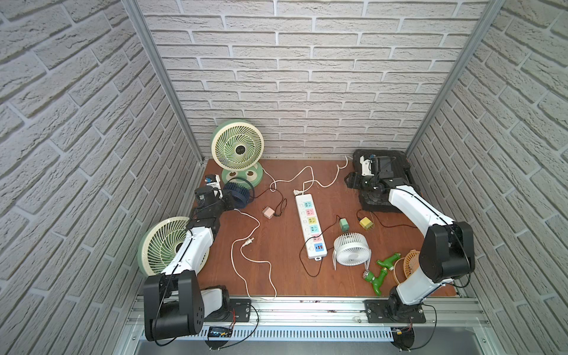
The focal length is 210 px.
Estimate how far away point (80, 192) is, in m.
0.559
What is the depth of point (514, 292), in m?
0.650
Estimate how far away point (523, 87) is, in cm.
61.9
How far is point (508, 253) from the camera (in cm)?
66.3
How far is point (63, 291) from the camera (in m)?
0.524
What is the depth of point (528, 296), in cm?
61.2
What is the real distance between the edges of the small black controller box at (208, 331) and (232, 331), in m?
0.083
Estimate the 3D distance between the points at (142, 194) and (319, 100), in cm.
82.3
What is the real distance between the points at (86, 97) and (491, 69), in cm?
123.9
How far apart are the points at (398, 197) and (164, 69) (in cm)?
99.3
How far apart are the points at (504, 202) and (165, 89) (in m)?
1.312
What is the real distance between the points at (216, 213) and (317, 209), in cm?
48.0
